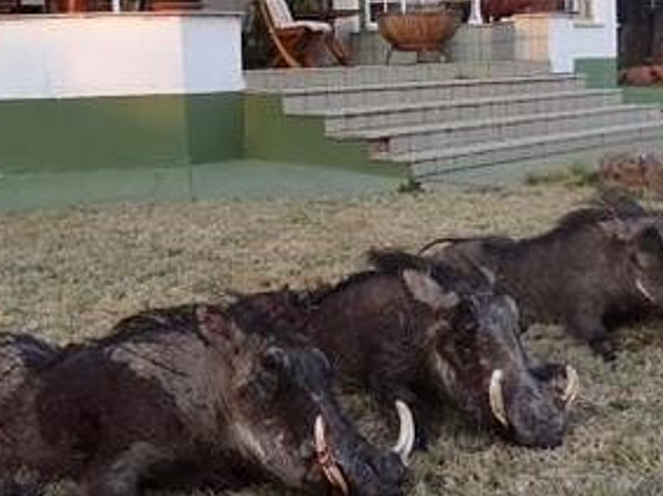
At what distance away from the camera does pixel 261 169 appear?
11931 millimetres

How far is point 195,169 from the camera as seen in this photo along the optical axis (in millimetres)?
11877

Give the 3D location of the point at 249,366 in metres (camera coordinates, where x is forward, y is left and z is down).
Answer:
(3.87, 0.22, 0.32)

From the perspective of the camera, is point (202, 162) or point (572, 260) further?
point (202, 162)

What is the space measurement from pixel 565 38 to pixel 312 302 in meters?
12.0

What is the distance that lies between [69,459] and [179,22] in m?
8.24

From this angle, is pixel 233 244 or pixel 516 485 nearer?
pixel 516 485

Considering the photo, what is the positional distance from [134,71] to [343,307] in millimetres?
7326

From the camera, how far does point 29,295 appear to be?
6800 mm

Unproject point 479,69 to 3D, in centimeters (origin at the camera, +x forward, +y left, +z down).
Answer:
(1495, -152, -185)

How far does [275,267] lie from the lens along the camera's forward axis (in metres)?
7.39

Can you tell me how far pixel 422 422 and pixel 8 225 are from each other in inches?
203

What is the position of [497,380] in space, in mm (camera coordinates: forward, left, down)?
(4412, -508, 405)

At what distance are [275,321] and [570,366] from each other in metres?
1.49

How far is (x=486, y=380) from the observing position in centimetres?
445

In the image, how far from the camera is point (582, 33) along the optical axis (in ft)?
58.5

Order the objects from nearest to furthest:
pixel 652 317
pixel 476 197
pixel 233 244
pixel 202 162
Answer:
1. pixel 652 317
2. pixel 233 244
3. pixel 476 197
4. pixel 202 162

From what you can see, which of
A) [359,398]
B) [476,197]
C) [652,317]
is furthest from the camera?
[476,197]

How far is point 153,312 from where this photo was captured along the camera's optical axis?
435cm

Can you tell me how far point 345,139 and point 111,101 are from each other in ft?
6.35

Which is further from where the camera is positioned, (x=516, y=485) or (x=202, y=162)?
(x=202, y=162)

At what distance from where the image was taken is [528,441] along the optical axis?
4.40 meters

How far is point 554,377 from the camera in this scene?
4.68 meters
